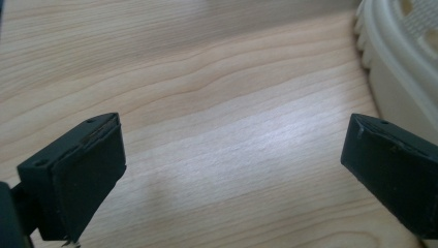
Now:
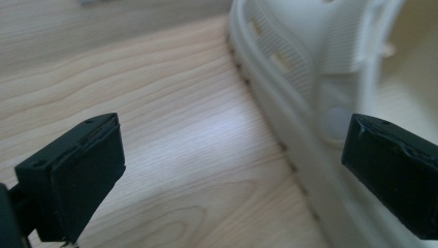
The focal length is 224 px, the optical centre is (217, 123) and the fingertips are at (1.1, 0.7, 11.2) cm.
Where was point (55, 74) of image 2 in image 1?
[189, 63]
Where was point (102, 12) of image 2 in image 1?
[230, 2]
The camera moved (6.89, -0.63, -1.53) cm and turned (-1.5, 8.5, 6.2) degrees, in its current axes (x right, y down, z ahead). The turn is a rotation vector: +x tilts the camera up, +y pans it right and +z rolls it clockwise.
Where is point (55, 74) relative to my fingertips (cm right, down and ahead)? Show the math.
In image 1: (189, 63)
Lens distortion: small
Without the rotation = (189, 63) rotated by (1.5, -8.5, -6.2) degrees = (147, 60)
Disparity in x = 147 − 55 = 92 px
Pixels from centre = 147 − 217 = -70 px
Depth = (focal length × move right − pixels from centre × move ahead) ÷ disparity = (224 × 6.89 − (-70) × (-1.53)) ÷ 92 = (1543.36 − 107.1) ÷ 92 = 1436.26 ÷ 92 = 15.6 cm
Right of the camera ≈ -11.5 cm
Down from the camera ≈ -3.4 cm
From the fingertips = (right, down, depth) − fingertips = (-11.5, -3.4, 15.6) − (1.1, 0.7, 11.2) = (-12.6, -4.1, 4.4) cm
Between the fingers? no
